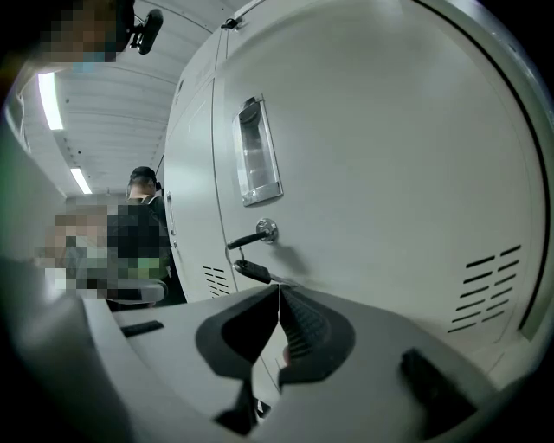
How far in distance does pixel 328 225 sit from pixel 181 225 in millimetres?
269

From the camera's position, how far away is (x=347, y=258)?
0.250 ft

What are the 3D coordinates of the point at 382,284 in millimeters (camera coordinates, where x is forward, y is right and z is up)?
(64, 66, -40)

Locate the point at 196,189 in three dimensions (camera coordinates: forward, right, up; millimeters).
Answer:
(177, -123, 48)

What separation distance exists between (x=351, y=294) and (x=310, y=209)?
0.215 feet

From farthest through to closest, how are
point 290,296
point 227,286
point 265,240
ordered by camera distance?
point 227,286
point 265,240
point 290,296

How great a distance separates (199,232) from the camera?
0.18 meters

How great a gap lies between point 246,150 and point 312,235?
0.319 feet

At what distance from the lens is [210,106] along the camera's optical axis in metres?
0.15

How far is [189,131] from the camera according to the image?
0.630 feet

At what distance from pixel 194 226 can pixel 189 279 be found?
14.8 cm

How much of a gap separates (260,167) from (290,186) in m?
0.03

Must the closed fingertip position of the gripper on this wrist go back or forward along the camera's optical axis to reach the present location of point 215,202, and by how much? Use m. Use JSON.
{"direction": "forward", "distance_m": 0.043}

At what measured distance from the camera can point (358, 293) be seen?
0.239 ft

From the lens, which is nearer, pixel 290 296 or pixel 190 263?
pixel 290 296

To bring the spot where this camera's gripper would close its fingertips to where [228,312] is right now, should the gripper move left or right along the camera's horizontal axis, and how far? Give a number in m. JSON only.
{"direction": "left", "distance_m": 0.019}

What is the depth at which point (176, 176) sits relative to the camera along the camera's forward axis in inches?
9.19

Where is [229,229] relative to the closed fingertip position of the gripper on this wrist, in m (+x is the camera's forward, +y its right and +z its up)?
(0.031, -0.045, 0.043)

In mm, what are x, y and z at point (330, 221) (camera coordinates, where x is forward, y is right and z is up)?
(81, 34, 0)

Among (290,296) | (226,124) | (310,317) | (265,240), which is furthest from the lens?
(226,124)

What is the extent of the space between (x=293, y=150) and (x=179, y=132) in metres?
0.31

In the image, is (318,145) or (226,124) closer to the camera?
(318,145)

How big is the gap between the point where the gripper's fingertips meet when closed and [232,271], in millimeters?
61

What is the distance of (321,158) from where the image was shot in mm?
79

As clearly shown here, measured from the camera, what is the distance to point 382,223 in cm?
6.4

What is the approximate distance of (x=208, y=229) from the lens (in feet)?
0.54

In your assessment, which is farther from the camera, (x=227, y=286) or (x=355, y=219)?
(x=227, y=286)
